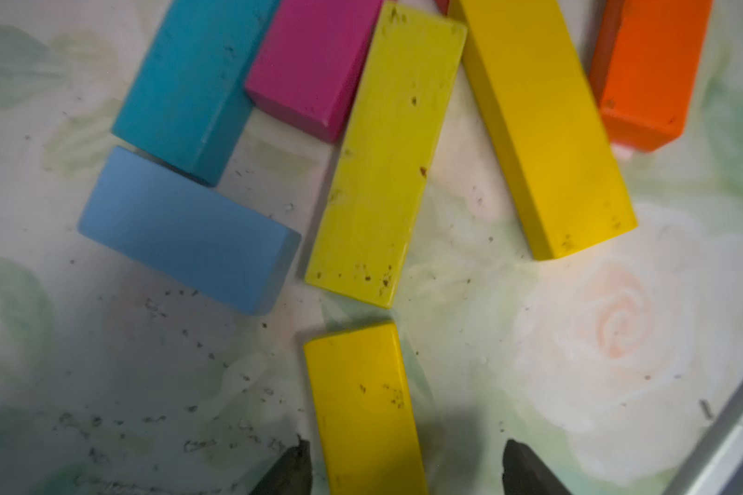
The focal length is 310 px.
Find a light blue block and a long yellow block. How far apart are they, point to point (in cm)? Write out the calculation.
Light blue block: at (153, 216), depth ~ 9.4 cm
Long yellow block: at (356, 365), depth ~ 9.7 cm
Difference in the image plane ~ 7.4 cm
Depth difference = 9.7 - 9.4 = 0.3 cm
Total distance = sqrt(difference in the image plane**2 + depth difference**2) = sqrt(7.4**2 + 0.3**2) = 7.4 cm
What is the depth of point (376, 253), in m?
0.10
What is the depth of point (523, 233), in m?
0.11
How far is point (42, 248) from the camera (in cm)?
10.6
